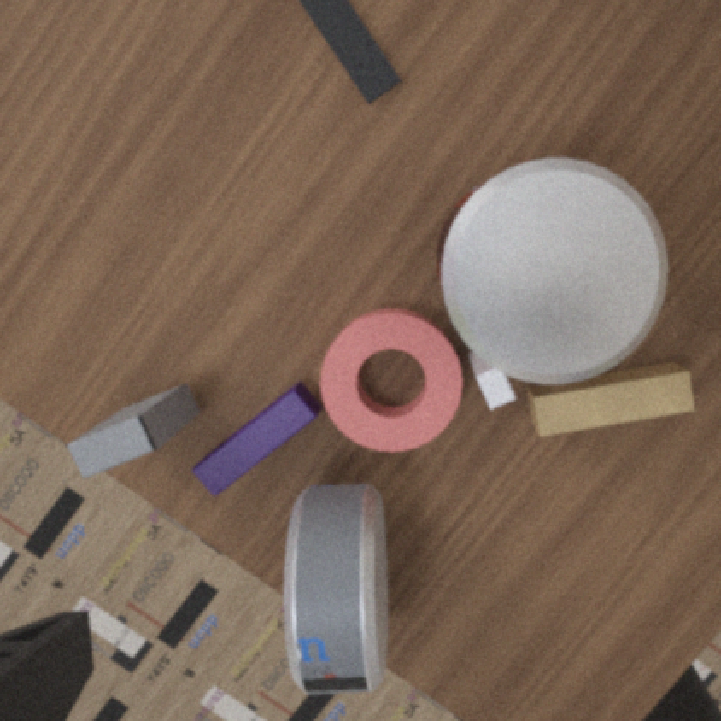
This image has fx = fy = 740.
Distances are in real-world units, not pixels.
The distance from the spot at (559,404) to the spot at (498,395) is 4.6 centimeters.
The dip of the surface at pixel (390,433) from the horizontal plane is 0 degrees.
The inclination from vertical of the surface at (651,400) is 90 degrees.
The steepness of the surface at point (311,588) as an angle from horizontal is 25 degrees.
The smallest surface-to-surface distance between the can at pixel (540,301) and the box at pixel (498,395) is 0.6 centimeters.
